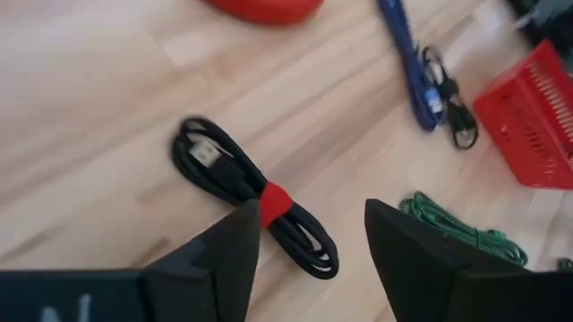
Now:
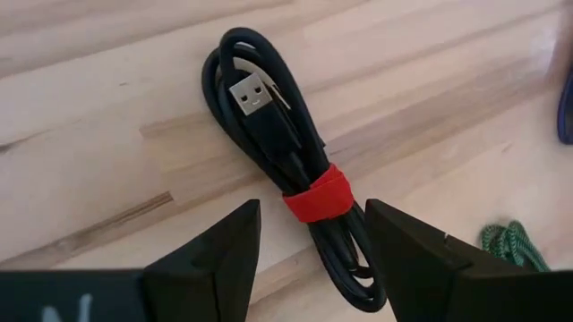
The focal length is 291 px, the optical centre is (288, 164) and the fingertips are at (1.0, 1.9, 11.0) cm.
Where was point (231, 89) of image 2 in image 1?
[191, 153]
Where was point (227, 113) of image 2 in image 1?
[192, 168]
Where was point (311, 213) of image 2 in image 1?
[266, 216]
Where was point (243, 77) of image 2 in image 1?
[197, 144]
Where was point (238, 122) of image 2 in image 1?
[201, 173]
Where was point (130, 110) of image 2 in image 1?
[125, 187]
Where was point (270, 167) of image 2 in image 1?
[230, 196]
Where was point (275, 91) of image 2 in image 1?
[221, 149]
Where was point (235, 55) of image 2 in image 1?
[190, 133]
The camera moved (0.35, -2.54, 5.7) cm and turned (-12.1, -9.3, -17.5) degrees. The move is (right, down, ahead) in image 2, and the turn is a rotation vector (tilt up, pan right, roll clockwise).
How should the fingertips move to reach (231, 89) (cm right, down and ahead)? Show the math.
Match in image 1: (191, 153)
Lens distortion: small
Without the rotation = (191, 153) rotated by (12.1, 9.3, 17.5) degrees = (255, 70)
Disparity in x = 255 − 231 = 24 px
Pixels from centre = 255 − 288 = -33 px
Depth = (focal length × move right − pixels from centre × move ahead) / disparity = (291 × 0.35 − (-33) × 5.7) / 24 = (101.85 − (-188.1)) / 24 = 289.95 / 24 = 12.1 cm
Right of the camera = (x − centre x) × depth / focal length = (231 − 288) × 12.1 / 291 = -2.4 cm
Down from the camera = (y − centre y) × depth / focal length = (89 − 164) × 12.1 / 291 = -3.1 cm
Offset = (right, down, depth) − fingertips = (-2.4, -3.1, 12.1) − (1.0, 1.9, 11.0) = (-3.4, -5.0, 1.1) cm
Is that point where the fingertips would close? no
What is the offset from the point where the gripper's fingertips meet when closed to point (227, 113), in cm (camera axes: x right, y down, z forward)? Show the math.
Match in image 1: (192, 168)
Lens distortion: small
Without the rotation = (192, 168) rotated by (12.1, 9.3, 17.5) degrees = (252, 86)
Disparity in y = 86 − 113 = -27 px
Pixels from centre = 86 − 164 = -78 px
Depth = (focal length × move down − pixels from centre × move ahead) / disparity = (291 × (-2.54) − (-78) × 5.7) / (-27) = (-739.14 − (-444.6)) / (-27) = -294.54 / (-27) = 10.9 cm
Right of the camera = (x − centre x) × depth / focal length = (227 − 288) × 10.9 / 291 = -2.3 cm
Down from the camera = (y − centre y) × depth / focal length = (113 − 164) × 10.9 / 291 = -1.9 cm
Offset = (right, down, depth) − fingertips = (-2.3, -1.9, 10.9) − (1.0, 1.9, 11.0) = (-3.3, -3.8, -0.1) cm
Is that point where the fingertips would close? no
